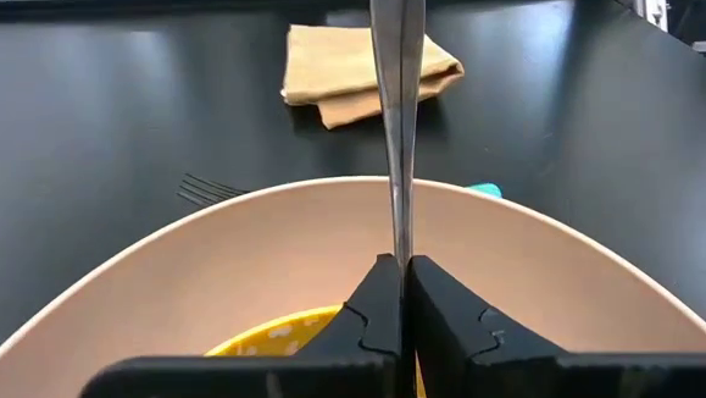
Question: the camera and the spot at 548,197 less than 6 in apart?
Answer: no

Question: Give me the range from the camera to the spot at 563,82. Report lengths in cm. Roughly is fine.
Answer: Its depth is about 31 cm.

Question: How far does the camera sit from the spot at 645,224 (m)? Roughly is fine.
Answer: I'd estimate 0.20 m.

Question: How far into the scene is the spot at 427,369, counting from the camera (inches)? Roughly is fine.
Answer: I'd estimate 3 in.

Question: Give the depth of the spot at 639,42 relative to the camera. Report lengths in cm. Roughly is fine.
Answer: Close to 35 cm.

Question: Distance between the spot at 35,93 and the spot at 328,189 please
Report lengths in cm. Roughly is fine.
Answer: About 31 cm apart.

